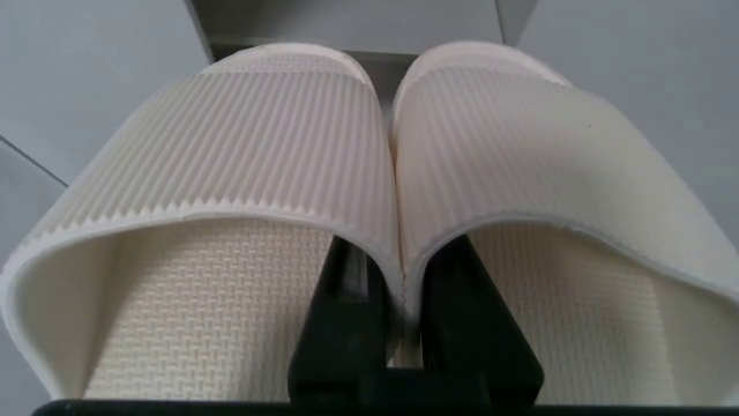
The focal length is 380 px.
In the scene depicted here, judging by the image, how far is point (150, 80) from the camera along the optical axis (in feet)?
1.041

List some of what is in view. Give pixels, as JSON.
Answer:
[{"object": "white slippers", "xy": [231, 150]}]

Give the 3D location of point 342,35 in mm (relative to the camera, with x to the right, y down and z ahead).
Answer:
(-23, -166, 361)

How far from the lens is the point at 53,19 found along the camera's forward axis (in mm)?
270

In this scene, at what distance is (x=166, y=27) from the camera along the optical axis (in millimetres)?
271

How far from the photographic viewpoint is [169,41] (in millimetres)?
282

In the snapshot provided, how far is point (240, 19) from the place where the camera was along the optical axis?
1.211ft

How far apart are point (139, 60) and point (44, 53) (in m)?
0.076

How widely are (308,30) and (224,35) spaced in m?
0.082

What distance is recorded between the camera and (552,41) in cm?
27.2

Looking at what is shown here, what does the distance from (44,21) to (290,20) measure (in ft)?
0.636

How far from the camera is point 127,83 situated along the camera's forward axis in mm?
322

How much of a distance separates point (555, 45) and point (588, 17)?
0.026 metres

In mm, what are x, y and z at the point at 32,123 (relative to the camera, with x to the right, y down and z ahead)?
(-337, -84, 374)

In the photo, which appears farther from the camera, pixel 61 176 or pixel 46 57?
pixel 61 176

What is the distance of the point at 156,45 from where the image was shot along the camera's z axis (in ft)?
0.940

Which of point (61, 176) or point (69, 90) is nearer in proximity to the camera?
point (69, 90)
